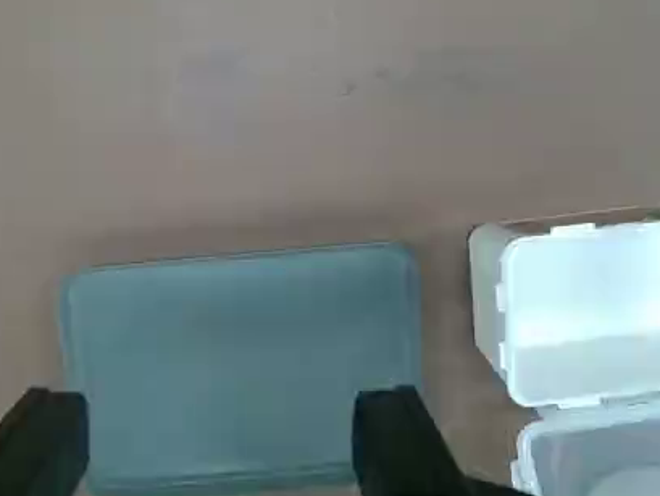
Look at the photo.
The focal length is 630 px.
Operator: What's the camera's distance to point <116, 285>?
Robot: Roughly 0.593m from the viewpoint.
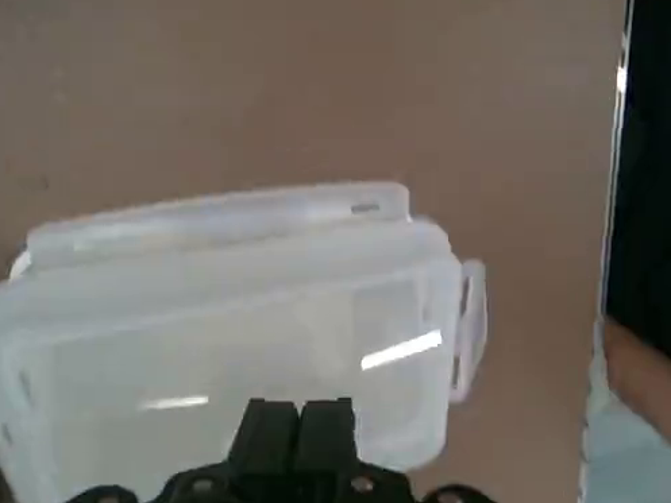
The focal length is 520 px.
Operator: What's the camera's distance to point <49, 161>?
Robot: Roughly 0.333m from the viewpoint.
